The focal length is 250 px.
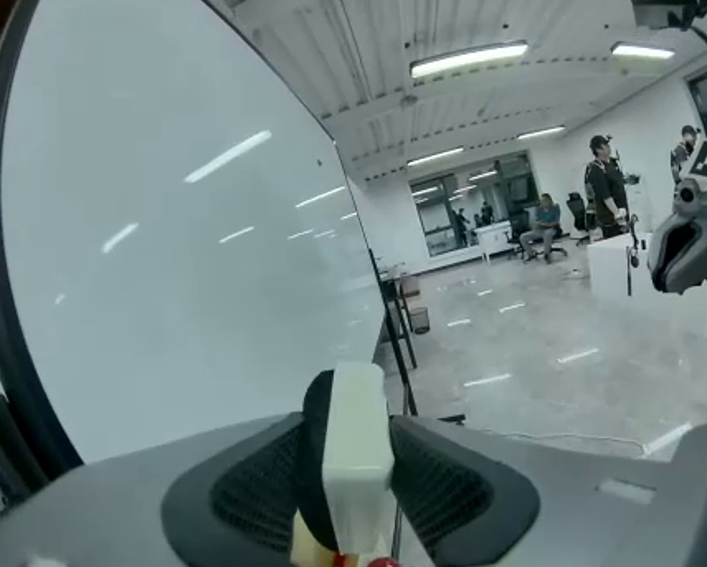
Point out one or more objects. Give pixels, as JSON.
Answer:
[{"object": "eraser", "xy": [359, 432]}]

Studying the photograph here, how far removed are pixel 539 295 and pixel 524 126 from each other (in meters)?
3.552

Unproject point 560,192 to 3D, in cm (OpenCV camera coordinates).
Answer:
(430.3, -191.9, 420.7)

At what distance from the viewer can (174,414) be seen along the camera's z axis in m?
0.141

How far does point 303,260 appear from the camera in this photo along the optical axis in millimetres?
443

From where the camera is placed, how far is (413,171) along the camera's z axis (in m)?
4.462

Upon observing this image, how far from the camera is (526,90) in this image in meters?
2.940

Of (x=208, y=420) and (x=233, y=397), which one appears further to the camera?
(x=233, y=397)

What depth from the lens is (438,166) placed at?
171.83 inches

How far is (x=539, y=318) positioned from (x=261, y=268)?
2.850 metres

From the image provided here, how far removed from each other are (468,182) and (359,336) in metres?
4.747

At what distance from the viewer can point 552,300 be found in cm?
251.8

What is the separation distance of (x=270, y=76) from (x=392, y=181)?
14.375 feet

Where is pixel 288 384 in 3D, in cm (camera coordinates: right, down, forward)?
(-8.1, 12.6, 29.1)

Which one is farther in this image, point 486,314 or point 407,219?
point 407,219

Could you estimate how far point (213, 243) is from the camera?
235mm

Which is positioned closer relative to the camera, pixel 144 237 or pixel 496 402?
pixel 144 237

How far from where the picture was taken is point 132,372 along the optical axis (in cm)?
12.3
